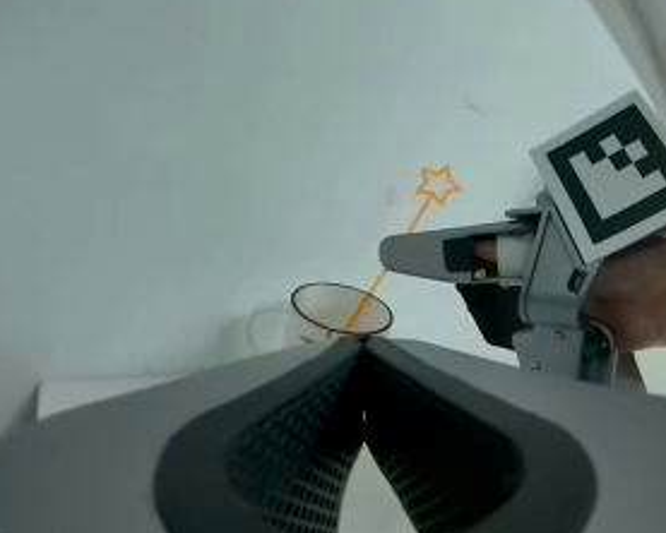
which is nearer, the spot at pixel (x=359, y=236) or the cup at (x=340, y=315)
The cup at (x=340, y=315)
How much distance separates the camera from the spot at pixel (x=345, y=73)? Round it.
About 26cm
Of the spot at pixel (x=369, y=118) and the spot at pixel (x=169, y=111), which has the smaller depth?
The spot at pixel (x=169, y=111)
is the spot at pixel (x=207, y=171) further away than 40cm from cam
No
At what distance from the camera does the spot at pixel (x=607, y=164) appear? Round it.
About 13cm
What depth does the camera see the spot at pixel (x=164, y=274) at? Round it.
About 26cm
What's the length of the vector from the spot at pixel (x=369, y=118) to the cup at (x=340, y=315)? Round it.
About 17cm
what is distance between the spot at pixel (x=359, y=236) and the spot at pixel (x=164, y=274)
Round it.
About 17cm
